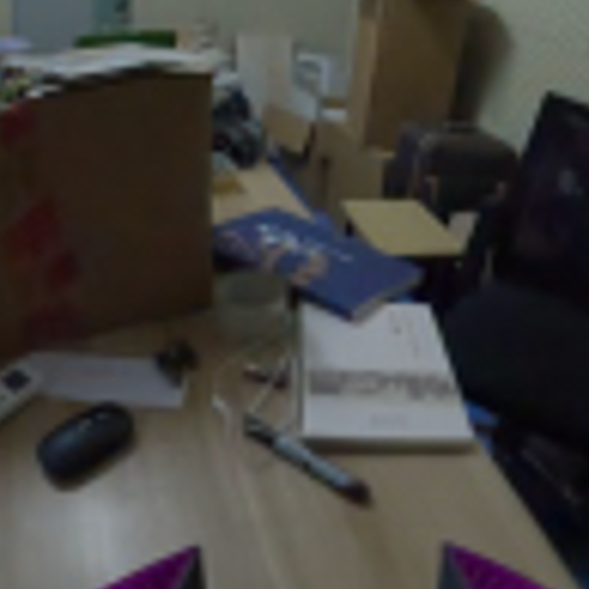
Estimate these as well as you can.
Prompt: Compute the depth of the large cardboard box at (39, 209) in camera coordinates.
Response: 521 mm

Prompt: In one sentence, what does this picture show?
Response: A blurry view of a cluttered wooden desk with various items on it, with more boxes and furniture in the background.

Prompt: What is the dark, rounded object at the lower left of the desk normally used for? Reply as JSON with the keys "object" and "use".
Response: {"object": "computer mouse", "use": "moving the pointer and clicking on a computer"}

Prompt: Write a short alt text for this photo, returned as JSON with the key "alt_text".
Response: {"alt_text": "Cluttered wooden desk in a room with cardboard boxes"}

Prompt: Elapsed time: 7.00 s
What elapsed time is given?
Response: 7.00 s

